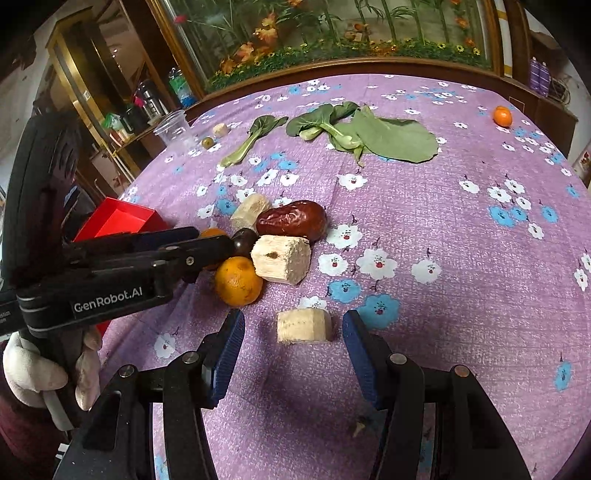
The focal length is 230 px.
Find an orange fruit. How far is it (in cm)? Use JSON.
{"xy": [239, 285], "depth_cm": 13.6}
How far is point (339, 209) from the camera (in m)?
0.179
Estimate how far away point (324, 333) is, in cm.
10.6
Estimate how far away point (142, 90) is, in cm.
113.5
